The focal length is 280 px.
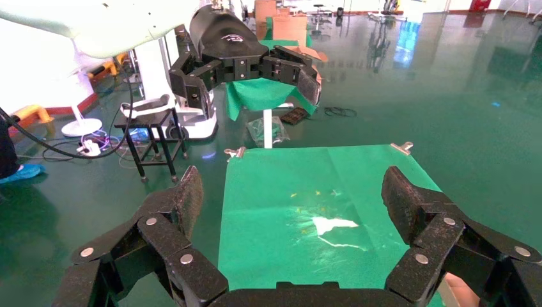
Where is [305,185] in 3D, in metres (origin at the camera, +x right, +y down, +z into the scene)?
(0.092, 0.081, 0.793)

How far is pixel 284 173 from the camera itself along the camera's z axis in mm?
840

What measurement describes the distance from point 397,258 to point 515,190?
1980 millimetres

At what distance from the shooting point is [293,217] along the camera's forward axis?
695 millimetres

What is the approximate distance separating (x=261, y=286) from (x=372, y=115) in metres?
2.721

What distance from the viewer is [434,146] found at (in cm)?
244.2

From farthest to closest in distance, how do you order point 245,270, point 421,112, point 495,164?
point 421,112, point 495,164, point 245,270

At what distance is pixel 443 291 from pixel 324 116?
2538 millimetres

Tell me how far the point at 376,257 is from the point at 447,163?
2035 millimetres

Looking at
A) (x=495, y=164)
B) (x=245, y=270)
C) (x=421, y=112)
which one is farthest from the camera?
(x=421, y=112)

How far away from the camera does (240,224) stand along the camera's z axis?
2.232 ft

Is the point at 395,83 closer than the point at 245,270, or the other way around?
the point at 245,270

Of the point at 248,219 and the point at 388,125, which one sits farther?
the point at 388,125

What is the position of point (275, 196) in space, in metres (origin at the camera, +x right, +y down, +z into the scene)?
(0.008, 0.107, 0.759)

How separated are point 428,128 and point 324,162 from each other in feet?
7.523

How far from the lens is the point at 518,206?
1.819 metres

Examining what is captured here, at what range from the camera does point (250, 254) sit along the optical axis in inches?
23.86

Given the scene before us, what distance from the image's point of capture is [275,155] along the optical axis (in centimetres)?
92.2

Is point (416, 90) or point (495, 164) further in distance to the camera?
point (416, 90)

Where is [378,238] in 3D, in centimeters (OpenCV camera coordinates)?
(24.0, 18.6, 63.3)

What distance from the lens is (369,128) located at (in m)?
2.741

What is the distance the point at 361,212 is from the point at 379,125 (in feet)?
7.524

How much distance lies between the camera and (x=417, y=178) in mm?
812
